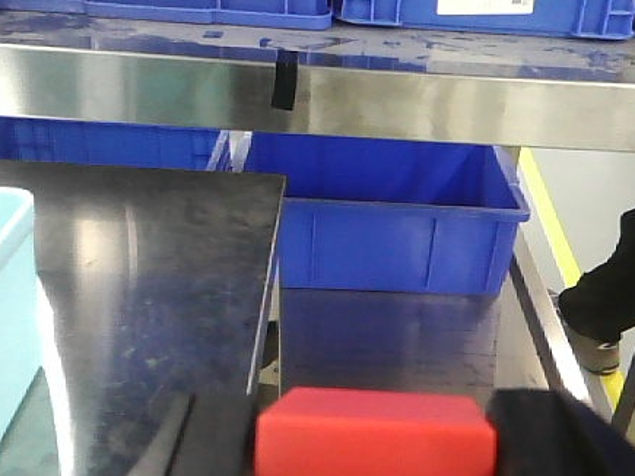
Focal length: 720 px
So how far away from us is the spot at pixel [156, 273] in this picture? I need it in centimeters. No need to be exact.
Roughly 50 cm.

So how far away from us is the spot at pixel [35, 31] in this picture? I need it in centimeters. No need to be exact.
Roughly 63 cm.

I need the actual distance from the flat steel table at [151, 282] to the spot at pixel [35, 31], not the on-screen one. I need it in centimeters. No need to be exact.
Roughly 28 cm.

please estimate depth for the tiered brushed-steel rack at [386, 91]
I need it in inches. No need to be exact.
Roughly 23 in.

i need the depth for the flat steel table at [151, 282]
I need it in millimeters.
Roughly 490 mm.

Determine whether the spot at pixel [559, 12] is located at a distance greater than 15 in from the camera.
Yes.

